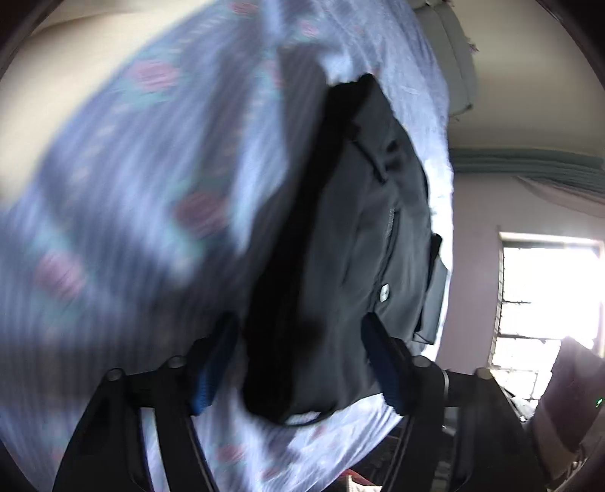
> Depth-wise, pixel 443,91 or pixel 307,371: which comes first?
Pixel 307,371.
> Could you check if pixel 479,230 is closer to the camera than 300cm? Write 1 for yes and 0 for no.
1
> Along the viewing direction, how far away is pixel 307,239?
About 10.5cm.
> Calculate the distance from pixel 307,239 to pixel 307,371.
About 6.1cm.
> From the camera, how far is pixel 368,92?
About 12.2cm.
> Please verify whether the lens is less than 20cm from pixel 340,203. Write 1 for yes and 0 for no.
1
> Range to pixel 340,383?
About 12.7cm.
